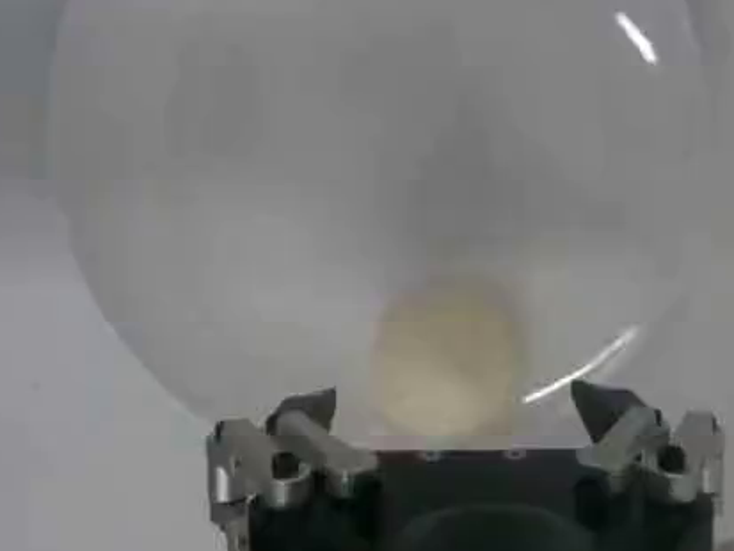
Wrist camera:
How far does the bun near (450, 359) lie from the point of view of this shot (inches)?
12.5 inches.
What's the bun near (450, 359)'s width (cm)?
8.7 centimeters.
